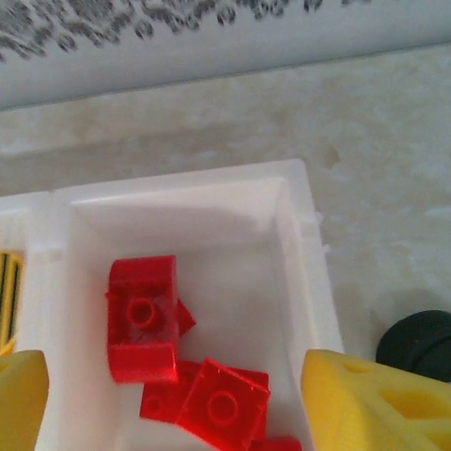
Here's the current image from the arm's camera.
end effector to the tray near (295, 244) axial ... 7.2 centimetres
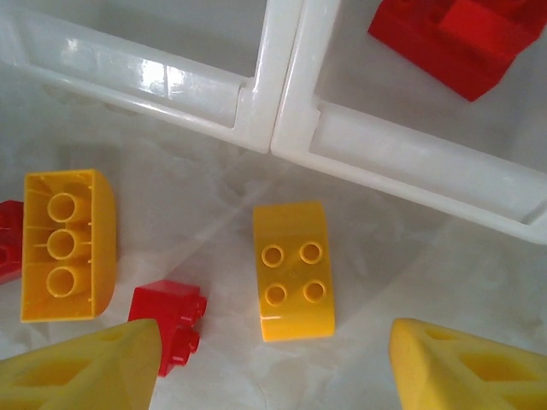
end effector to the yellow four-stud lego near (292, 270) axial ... 4.8 centimetres
